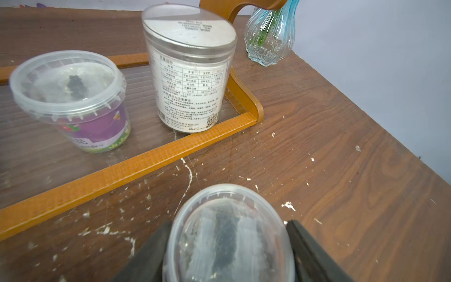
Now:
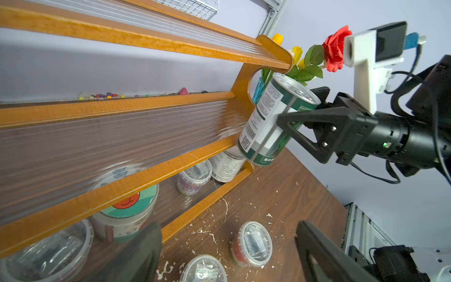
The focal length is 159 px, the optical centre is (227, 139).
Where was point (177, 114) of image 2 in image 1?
out of view
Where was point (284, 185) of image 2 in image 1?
[329, 150]
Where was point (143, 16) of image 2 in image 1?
out of view
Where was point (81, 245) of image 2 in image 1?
out of view
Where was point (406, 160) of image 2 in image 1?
moved
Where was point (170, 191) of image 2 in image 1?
[65, 144]
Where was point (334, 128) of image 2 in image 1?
out of view
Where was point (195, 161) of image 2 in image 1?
out of view
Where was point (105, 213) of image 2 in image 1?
out of view
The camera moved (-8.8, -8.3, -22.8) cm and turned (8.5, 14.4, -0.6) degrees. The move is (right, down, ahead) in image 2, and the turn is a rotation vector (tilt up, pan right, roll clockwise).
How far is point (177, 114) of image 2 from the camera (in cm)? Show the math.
Same point in image 1: out of view, so can't triangulate
Depth ≈ 29.4 cm
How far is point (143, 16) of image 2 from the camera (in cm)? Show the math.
Same point in image 1: out of view, so can't triangulate
Depth ≈ 15.3 cm
